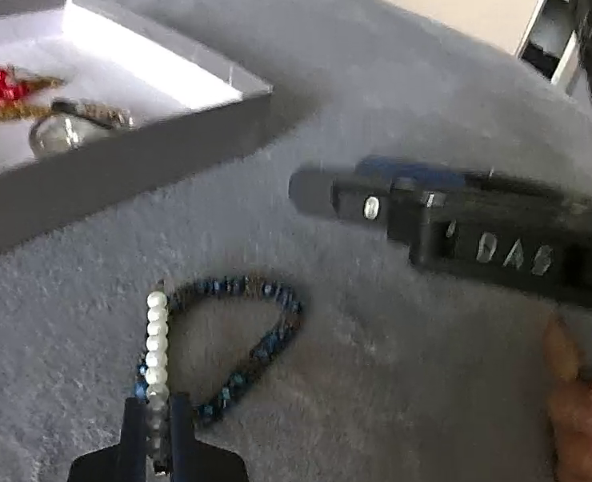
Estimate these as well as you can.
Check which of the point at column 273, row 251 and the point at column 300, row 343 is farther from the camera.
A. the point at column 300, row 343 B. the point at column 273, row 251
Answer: B
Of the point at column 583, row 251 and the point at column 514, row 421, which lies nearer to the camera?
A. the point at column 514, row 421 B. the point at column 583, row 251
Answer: B
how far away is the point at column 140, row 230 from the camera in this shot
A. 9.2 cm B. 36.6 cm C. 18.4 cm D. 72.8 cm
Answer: C
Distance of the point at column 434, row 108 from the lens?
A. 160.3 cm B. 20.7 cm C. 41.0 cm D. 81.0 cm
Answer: C
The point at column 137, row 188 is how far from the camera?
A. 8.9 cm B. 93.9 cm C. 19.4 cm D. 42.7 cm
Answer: C
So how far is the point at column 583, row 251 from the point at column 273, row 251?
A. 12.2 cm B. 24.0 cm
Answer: A
